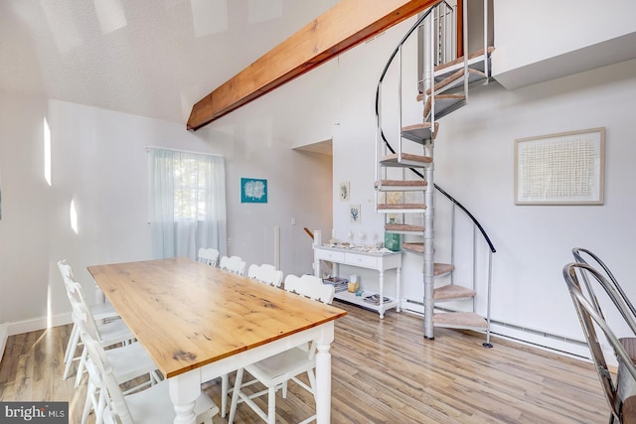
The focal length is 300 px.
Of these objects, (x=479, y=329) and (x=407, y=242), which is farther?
(x=407, y=242)

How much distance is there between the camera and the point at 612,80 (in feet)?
7.75

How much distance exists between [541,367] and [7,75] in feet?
17.4

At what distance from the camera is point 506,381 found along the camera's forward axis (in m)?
2.16

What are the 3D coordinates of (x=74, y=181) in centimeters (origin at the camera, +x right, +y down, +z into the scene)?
(-269, -34, 326)

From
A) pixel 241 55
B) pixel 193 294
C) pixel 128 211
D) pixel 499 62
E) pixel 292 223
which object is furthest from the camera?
pixel 292 223

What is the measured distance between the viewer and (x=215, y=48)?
2.93 meters

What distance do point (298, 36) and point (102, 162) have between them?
271cm

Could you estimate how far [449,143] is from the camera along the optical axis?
3328 millimetres

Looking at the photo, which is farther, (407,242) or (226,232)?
(226,232)

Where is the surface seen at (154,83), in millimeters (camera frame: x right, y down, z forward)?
(-1790, -1404, 3242)

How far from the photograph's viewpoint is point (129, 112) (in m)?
3.57

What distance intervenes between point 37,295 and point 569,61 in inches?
210

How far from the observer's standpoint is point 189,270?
251 centimetres

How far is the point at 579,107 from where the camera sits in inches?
98.8

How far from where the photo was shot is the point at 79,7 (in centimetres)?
226

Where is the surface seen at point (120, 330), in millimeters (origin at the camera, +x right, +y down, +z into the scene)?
(-1371, 822, 2057)

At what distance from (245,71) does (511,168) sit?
2.78 metres

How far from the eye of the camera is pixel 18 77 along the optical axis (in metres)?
2.80

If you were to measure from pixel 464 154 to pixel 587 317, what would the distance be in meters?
2.46

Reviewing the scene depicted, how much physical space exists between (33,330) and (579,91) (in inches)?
223

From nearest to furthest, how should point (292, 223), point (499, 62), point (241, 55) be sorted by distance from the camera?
1. point (499, 62)
2. point (241, 55)
3. point (292, 223)
